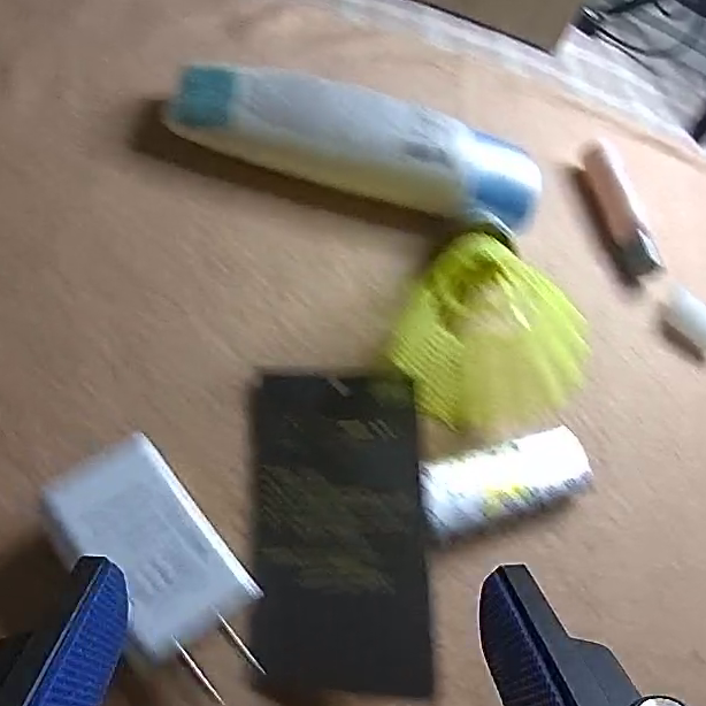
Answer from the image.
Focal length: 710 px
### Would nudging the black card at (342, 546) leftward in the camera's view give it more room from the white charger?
no

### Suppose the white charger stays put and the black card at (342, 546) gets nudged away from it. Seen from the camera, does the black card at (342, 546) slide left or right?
right

